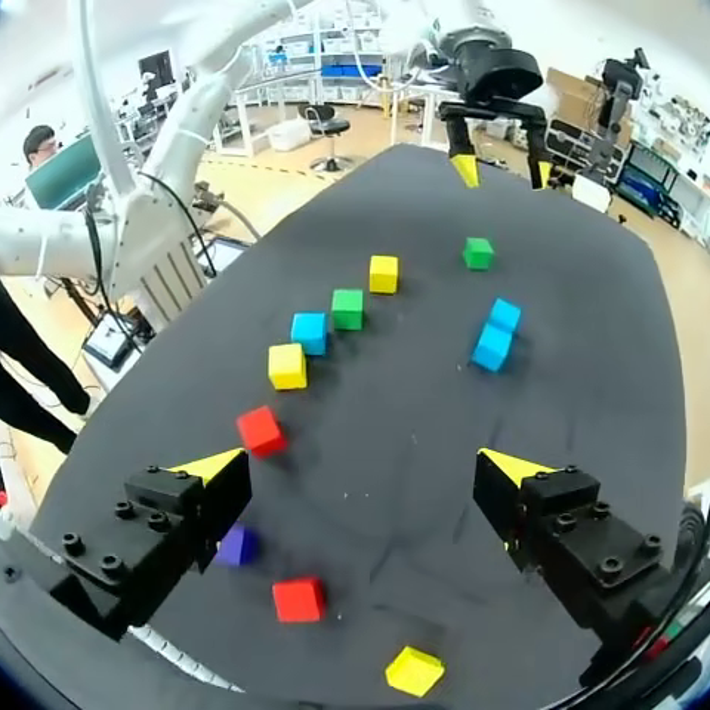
Question: Please tell me the depth of the yellow cube located at (286, 358) as seen from the camera.
Answer: Around 272 millimeters.

Question: open gripper how much for the blue cube located at (309, 326)?
Answer: I'd say 34 millimeters.

Question: Which one is farther, camera-wise: the green cube located at (349, 299) or the red cube located at (261, 432)?
Answer: Farther: the green cube

